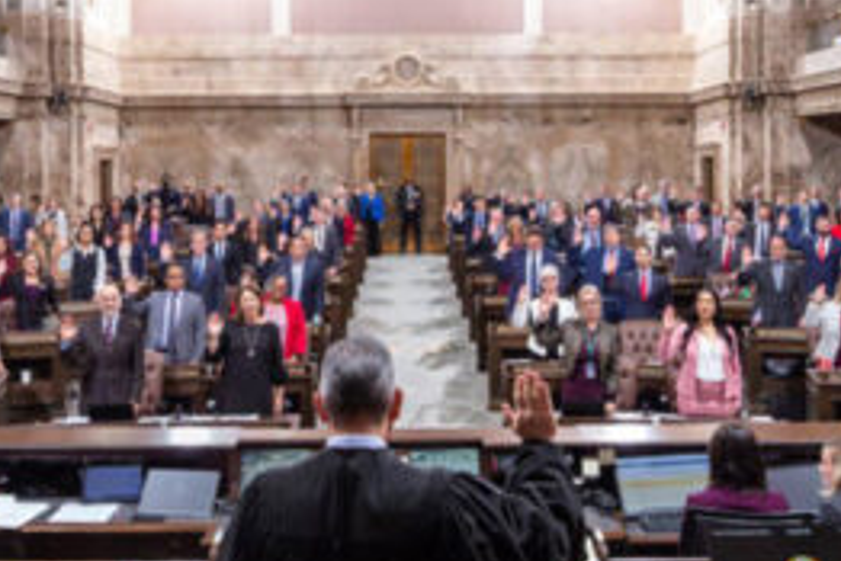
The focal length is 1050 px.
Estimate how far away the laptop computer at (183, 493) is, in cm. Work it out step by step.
Opposite edges: (139, 493), (219, 495)
Actual span: about 33.2 cm
Apparent span = sqrt((219 - 139)^2 + (495 - 493)^2) = 80 px
Distance = focal length * actual span / apparent span = 1050 * 33.2 / 80 = 435.8 cm
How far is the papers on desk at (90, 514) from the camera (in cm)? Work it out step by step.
Opposite edges: (49, 514), (126, 513)
Actual span: about 32.1 cm
Apparent span = sqrt((126 - 49)^2 + (514 - 513)^2) = 77 px
Distance = focal length * actual span / apparent span = 1050 * 32.1 / 77 = 437.7 cm
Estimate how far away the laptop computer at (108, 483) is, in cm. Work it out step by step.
Opposite edges: (80, 483), (143, 483)
Actual span: about 27.6 cm
Apparent span = 143 - 80 = 63 px
Distance = focal length * actual span / apparent span = 1050 * 27.6 / 63 = 460.0 cm
